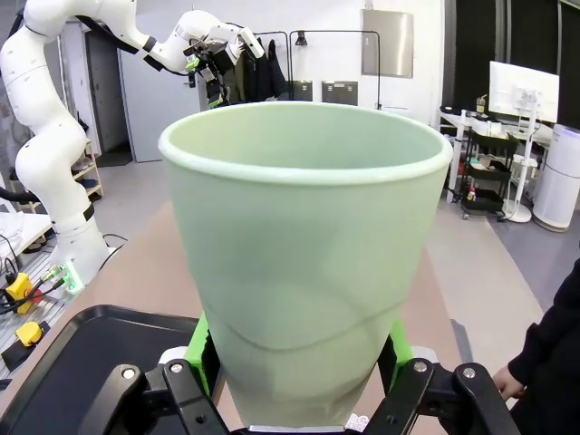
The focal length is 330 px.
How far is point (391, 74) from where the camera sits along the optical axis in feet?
11.43

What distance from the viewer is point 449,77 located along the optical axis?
3.45m

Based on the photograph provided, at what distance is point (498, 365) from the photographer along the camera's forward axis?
3.994ft

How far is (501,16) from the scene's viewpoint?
289.8cm

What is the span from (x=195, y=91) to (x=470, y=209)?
325.1 cm

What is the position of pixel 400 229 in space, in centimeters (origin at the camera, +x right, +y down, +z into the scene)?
(2.3, 0.0, 6.5)

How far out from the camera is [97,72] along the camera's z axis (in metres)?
4.16

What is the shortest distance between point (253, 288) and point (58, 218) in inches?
29.23

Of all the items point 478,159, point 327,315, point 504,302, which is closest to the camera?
point 327,315

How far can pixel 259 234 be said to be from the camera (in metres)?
0.06

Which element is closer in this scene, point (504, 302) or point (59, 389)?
point (59, 389)

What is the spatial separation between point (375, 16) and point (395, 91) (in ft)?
3.12

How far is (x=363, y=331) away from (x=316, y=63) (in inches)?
157.19

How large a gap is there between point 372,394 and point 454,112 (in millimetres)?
3126

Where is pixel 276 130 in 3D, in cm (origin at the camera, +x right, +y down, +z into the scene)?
(-0.5, -3.7, 11.9)

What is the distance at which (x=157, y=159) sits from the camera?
4100 mm

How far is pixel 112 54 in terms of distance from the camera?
14.101ft

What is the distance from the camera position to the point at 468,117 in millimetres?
2565

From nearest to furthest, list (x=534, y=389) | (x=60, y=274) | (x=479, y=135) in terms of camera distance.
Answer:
(x=534, y=389) < (x=60, y=274) < (x=479, y=135)

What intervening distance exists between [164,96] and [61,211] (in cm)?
361.8

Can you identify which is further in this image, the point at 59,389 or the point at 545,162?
the point at 545,162

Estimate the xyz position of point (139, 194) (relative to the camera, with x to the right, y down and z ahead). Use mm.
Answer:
(-1550, -348, 3115)

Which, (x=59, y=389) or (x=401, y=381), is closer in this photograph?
(x=401, y=381)
